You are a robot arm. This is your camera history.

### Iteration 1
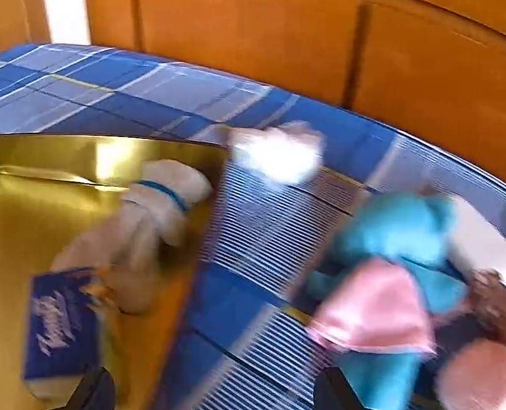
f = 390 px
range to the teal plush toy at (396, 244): 218 mm
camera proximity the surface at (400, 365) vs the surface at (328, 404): the surface at (328, 404)

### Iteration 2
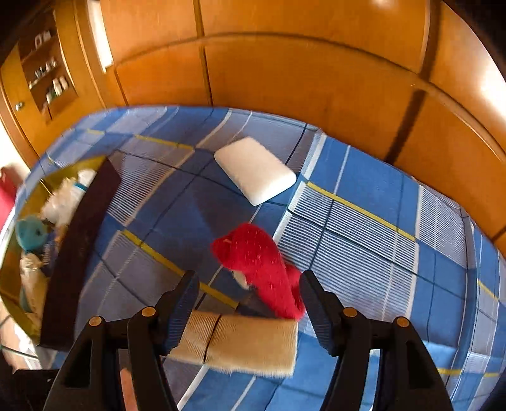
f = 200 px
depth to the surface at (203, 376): 119 mm
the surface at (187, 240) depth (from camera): 189 mm
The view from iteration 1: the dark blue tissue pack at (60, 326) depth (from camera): 179 mm
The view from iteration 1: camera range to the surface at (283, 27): 470 mm
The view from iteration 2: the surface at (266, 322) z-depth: 126 mm
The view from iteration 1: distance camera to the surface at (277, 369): 205 mm
